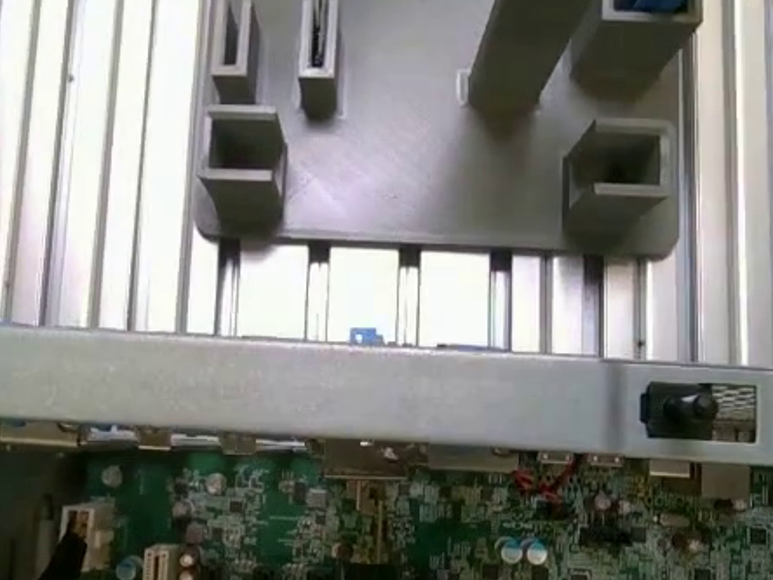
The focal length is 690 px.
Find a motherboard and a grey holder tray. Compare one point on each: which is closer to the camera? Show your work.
Motherboard: pixel (606, 553), depth ≈ 26.1 cm
Grey holder tray: pixel (390, 159), depth ≈ 30.1 cm
Depths: 26.1 < 30.1
Closer to the camera: motherboard
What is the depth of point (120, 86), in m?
0.314
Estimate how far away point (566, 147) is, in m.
0.299
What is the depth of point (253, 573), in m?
0.263
